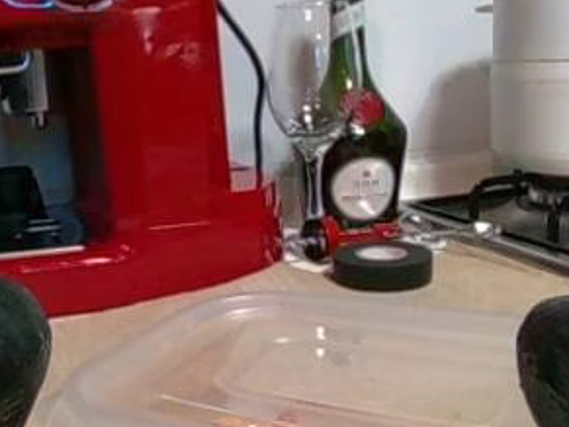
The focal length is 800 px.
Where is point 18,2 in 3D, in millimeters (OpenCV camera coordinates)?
(-168, -132, 492)

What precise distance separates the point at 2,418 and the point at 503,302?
18.81 inches

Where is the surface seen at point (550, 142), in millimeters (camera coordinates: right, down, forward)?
(226, -60, 702)

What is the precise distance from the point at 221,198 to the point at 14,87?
177 mm

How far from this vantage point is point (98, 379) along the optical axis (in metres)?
0.254

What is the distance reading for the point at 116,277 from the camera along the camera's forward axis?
53.5 cm

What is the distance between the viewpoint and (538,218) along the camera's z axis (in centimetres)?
69.6

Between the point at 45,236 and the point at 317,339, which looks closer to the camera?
the point at 317,339

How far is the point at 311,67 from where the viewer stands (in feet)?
2.306

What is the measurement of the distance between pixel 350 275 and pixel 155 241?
0.463ft

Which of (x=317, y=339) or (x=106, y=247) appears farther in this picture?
(x=106, y=247)

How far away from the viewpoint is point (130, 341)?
0.288 metres

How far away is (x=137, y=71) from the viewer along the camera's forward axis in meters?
0.530

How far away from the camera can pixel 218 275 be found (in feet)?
1.857

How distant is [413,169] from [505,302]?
36.7 centimetres

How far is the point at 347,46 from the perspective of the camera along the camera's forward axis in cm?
72.5

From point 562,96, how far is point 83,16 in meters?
0.404

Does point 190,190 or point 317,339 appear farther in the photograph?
point 190,190

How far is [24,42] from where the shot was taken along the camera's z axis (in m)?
0.524

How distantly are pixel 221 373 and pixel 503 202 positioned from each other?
1.676ft

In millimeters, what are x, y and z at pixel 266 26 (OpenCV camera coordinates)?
(-19, -184, 792)
